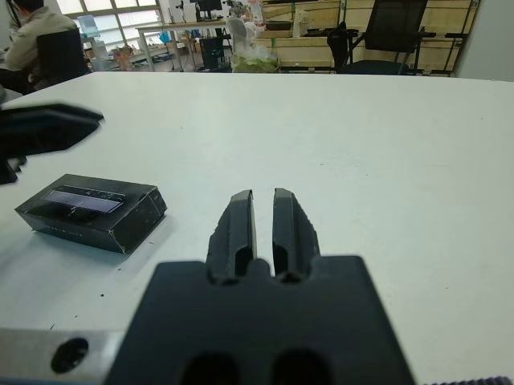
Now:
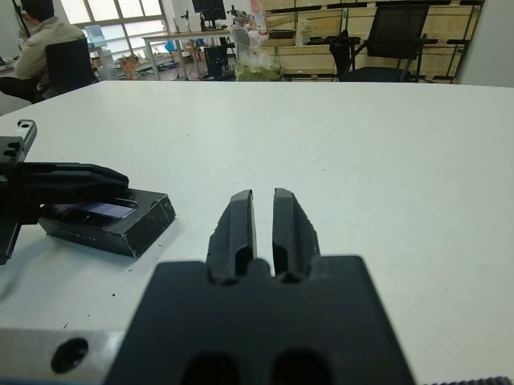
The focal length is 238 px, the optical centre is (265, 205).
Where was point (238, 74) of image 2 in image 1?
[234, 66]
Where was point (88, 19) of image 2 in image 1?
[81, 9]
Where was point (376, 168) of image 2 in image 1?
[374, 163]
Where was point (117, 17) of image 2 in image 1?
[110, 7]
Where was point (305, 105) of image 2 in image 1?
[302, 98]
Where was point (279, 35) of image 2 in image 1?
[276, 27]
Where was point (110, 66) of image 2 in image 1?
[103, 57]
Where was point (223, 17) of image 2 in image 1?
[219, 7]
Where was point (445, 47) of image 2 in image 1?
[443, 41]
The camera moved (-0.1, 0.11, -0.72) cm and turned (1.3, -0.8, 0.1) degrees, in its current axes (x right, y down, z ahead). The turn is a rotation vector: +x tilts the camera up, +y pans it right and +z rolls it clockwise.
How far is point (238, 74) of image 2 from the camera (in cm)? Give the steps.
In image 1: (234, 66)
Lens distortion: small
With the camera's turn undone = (234, 66) rotated by (-1.3, 0.8, -0.1) degrees = (238, 73)
Disparity in y = 73 - 74 = -1 px, too small to triangulate
Depth by eye ≈ 241.9 cm
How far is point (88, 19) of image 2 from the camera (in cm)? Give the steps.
In image 1: (81, 9)
Lens distortion: too large to triangulate
Depth by eye ≈ 356.3 cm
